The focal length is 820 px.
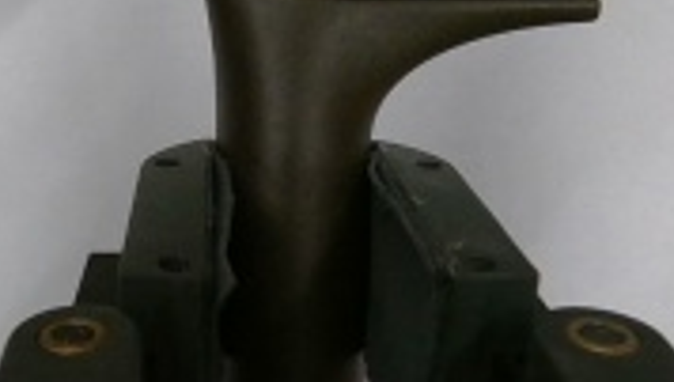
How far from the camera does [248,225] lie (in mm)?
98

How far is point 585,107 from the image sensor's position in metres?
0.178

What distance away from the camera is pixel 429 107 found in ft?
0.572

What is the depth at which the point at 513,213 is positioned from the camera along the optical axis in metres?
0.168

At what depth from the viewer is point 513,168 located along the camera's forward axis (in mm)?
172

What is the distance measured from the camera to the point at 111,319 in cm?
7.4

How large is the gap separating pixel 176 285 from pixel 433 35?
0.042m

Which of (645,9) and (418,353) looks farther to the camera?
(645,9)

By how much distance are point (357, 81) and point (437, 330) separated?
31 mm

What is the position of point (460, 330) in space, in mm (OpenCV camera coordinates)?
(11, 13, 79)

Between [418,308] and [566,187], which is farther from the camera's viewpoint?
[566,187]

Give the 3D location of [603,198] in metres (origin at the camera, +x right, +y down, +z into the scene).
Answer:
(0.052, 0.002, 0.171)

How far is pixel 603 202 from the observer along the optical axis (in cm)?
17.1

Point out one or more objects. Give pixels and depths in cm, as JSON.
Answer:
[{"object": "comb", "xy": [323, 43], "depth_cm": 9.2}]

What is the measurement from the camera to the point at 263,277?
9.7 centimetres

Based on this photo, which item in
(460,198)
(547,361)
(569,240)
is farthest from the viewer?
(569,240)
